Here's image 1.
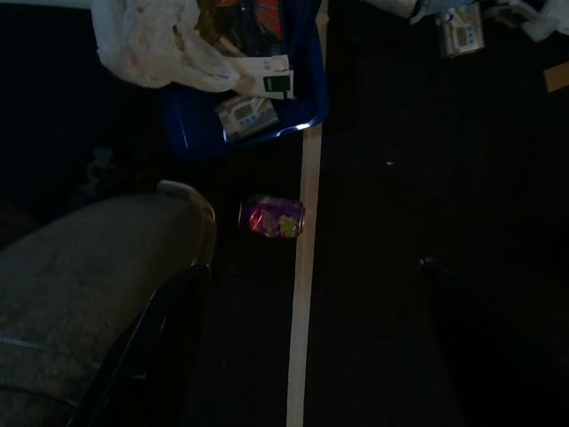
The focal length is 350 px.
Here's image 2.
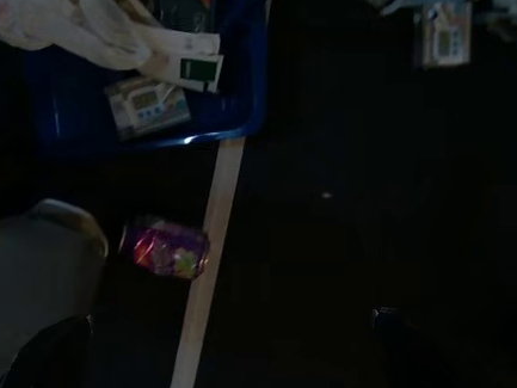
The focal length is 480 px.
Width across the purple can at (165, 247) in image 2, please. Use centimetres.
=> 6.4
